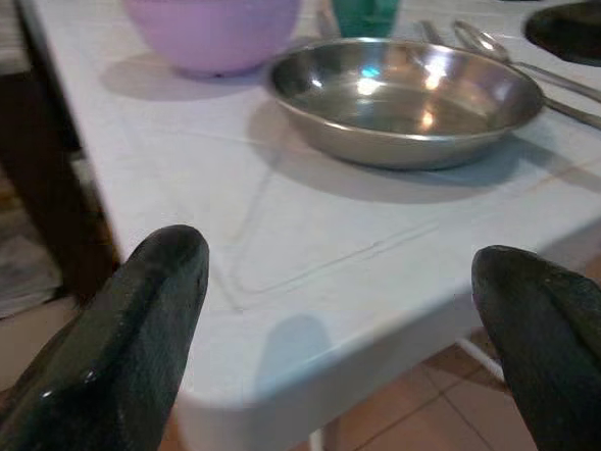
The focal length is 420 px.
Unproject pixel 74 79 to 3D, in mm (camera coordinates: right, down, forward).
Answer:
(-182, -119, 340)

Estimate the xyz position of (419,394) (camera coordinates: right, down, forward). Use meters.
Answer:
(0.253, 0.357, 0.870)

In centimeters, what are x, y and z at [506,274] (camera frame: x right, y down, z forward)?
(4.4, 1.0, 8.6)

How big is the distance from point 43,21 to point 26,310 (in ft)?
1.894

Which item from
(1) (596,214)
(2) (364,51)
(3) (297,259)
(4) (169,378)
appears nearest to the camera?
(4) (169,378)

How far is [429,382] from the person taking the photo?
2.908 ft

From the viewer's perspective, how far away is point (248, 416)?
0.133m

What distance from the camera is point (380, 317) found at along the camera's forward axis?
0.155 metres

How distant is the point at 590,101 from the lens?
29.6 cm

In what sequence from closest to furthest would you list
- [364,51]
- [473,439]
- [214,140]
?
[214,140] < [364,51] < [473,439]

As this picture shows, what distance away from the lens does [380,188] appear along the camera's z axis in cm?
21.8

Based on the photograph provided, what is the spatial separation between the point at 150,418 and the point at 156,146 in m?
0.204

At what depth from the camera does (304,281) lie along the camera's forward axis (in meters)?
0.169

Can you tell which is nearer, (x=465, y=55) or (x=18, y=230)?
(x=465, y=55)

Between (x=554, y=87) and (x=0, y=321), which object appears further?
(x=0, y=321)

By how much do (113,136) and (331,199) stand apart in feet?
0.478

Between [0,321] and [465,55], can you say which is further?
[0,321]

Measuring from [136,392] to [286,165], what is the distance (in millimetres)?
180

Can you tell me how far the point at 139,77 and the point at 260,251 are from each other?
0.739 ft

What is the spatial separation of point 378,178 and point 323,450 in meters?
0.743

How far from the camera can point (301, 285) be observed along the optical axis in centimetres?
16.7

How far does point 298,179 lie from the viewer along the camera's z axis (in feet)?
0.734

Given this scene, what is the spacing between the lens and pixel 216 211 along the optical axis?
204mm
